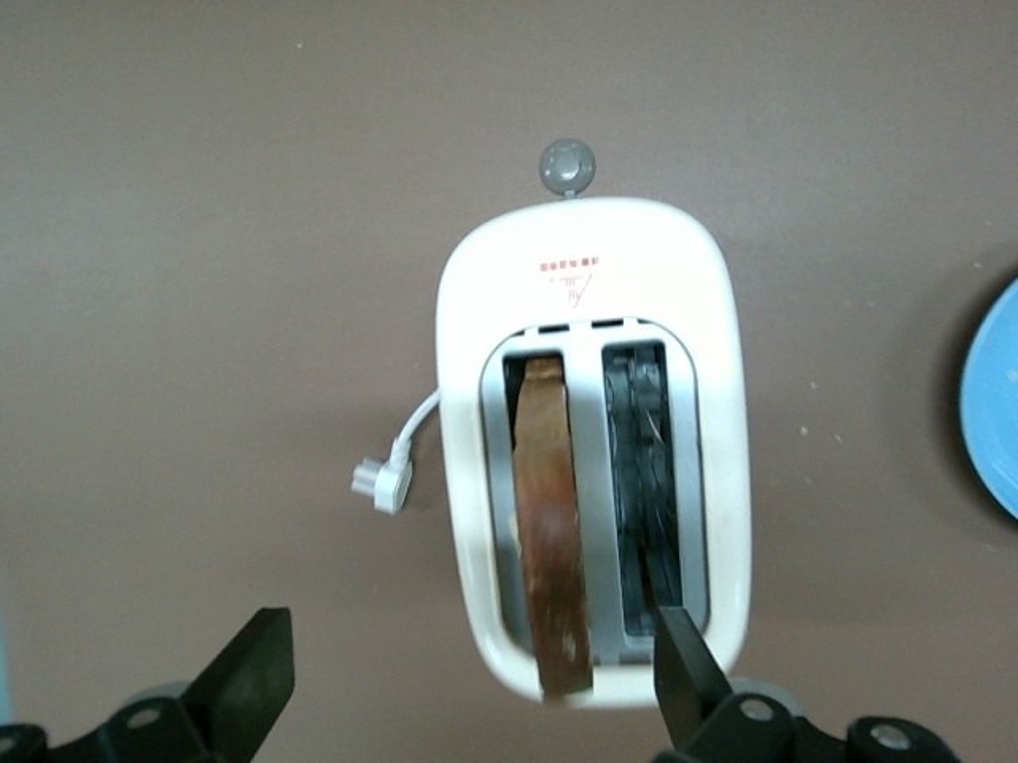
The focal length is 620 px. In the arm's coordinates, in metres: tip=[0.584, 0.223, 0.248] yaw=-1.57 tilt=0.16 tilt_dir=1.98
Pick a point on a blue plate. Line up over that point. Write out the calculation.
Blue plate: pixel (991, 366)
Spot straight below the gripper: (555, 421)
Error right in the picture ≈ 0.265 m
Error up in the picture ≈ 0.039 m
Picture right, in the arm's axes = (cos(yaw), sin(yaw)) = (cos(-1.57), sin(-1.57)) = (0.001, -1.000)
Picture up, in the arm's axes = (-sin(yaw), cos(yaw)) = (1.000, 0.001)
Move = error right × picture right + error up × picture up = 0.265 × (0.001, -1.000) + 0.039 × (1.000, 0.001) = (0.039, -0.265) m
New position = tip + move = (0.584, 0.223) + (0.039, -0.265) = (0.623, -0.042) m
Distance to move = √(0.039² + (-0.265)²) = 0.268 m
Lined up before the move (within 0.02 m)? 0.268 ≥ 0.02, so no
